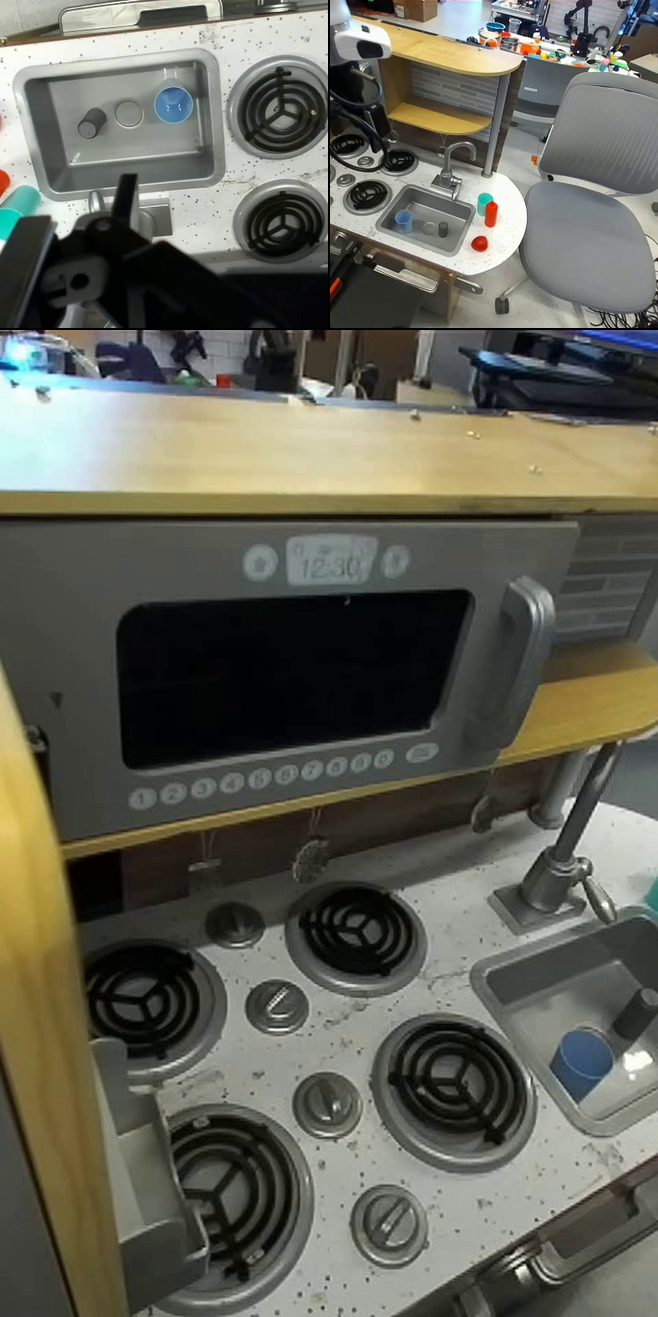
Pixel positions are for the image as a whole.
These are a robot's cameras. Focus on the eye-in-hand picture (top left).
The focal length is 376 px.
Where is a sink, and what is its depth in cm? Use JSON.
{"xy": [122, 145], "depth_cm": 55.3}
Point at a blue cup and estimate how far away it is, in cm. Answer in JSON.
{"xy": [173, 104], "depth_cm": 46.7}
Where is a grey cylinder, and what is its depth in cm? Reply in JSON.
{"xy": [92, 123], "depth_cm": 48.2}
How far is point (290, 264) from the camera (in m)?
0.55
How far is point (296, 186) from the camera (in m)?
0.50
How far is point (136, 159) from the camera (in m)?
0.56
